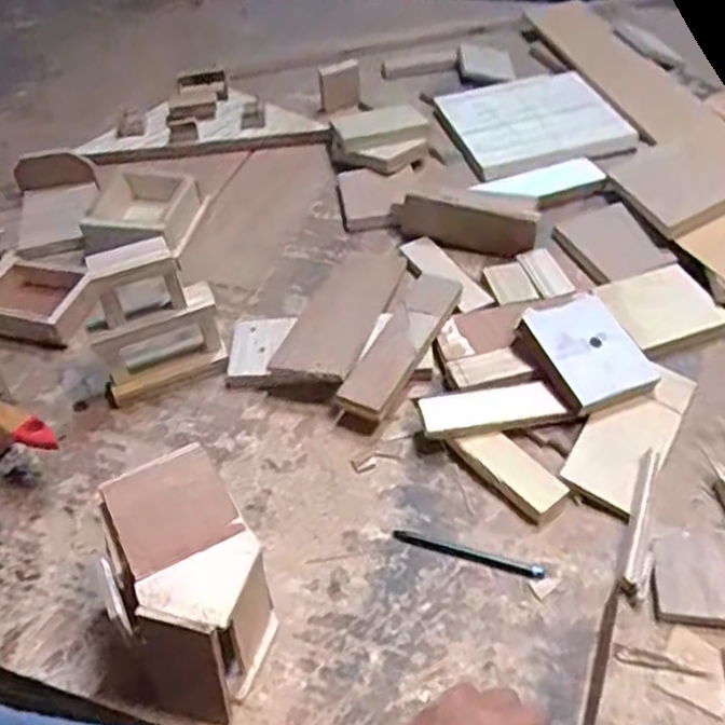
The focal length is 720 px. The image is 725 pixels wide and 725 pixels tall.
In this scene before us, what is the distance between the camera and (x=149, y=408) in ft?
2.186

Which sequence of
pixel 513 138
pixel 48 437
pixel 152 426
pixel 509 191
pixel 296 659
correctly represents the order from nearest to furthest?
pixel 296 659
pixel 48 437
pixel 152 426
pixel 509 191
pixel 513 138

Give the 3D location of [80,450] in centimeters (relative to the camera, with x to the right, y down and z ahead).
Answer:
(-25.1, 7.8, 64.5)

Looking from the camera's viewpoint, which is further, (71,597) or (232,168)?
(232,168)

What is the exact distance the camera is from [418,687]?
19.18 inches

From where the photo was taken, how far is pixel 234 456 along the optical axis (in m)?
0.625

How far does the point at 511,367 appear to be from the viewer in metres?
0.634

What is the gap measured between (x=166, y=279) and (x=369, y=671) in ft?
1.150

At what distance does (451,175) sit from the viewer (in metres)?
0.872

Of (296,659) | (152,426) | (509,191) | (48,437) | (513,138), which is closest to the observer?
(296,659)

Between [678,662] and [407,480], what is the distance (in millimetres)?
231

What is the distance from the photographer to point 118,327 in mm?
632

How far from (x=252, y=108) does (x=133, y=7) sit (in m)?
0.429

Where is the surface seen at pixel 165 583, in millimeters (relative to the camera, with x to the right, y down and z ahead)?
(-116, 130, 427)

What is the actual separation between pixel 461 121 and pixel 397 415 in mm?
459

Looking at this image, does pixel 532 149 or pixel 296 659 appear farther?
pixel 532 149

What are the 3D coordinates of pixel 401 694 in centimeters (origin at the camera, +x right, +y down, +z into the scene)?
(2.6, 22.2, 48.5)

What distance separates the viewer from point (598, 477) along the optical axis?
22.44 inches

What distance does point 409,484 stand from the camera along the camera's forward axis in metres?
0.592

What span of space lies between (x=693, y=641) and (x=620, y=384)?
20.4 cm

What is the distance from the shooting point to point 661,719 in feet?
1.525

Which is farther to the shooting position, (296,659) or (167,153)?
(167,153)

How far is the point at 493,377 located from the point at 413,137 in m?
0.371
